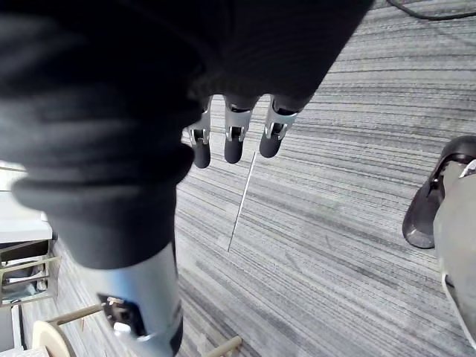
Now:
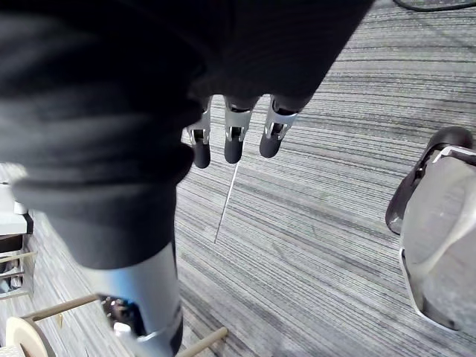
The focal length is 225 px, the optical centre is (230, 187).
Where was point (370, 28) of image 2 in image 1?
[380, 39]
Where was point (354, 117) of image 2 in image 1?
[366, 128]
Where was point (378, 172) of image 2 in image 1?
[392, 183]
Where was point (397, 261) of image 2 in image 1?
[416, 274]
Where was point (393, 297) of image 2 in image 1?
[412, 311]
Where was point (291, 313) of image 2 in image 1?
[306, 324]
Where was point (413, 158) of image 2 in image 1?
[428, 168]
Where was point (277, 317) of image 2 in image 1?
[291, 328]
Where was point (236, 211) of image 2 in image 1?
[248, 220]
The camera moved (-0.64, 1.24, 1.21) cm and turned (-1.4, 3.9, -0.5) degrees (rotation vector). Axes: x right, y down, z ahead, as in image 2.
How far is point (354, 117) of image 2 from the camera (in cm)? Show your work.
Match in image 1: (366, 128)
Lens distortion: small
Without the rotation = (366, 128) rotated by (1.4, -3.9, 0.5) degrees = (347, 126)
Shift in y = 126 - 117 = 9 px, too small to triangulate
Depth by eye ≈ 46.1 cm
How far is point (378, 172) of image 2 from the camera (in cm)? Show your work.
Match in image 1: (392, 183)
Lens distortion: small
Without the rotation = (392, 183) rotated by (1.4, -3.9, 0.5) degrees = (370, 179)
Shift in x = 370 - 378 = -8 px, too small to triangulate
Depth by eye ≈ 43.8 cm
